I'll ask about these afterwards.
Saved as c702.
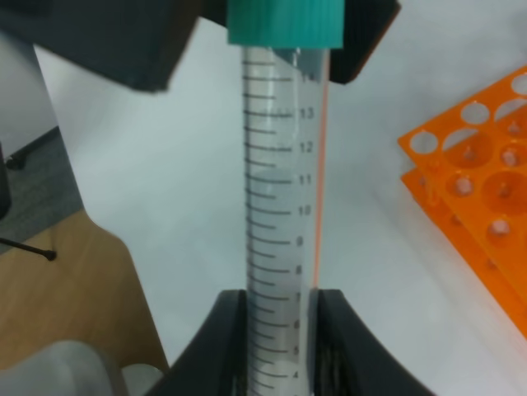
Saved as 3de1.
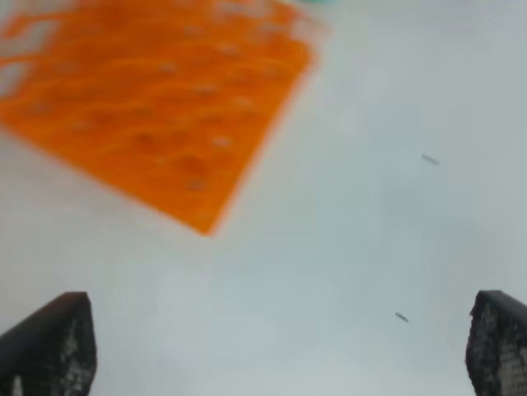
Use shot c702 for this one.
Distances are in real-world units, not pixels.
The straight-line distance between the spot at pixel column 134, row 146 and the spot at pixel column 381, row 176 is 226 millimetres.
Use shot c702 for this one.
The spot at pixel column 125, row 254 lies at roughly 1348 millimetres from the camera.
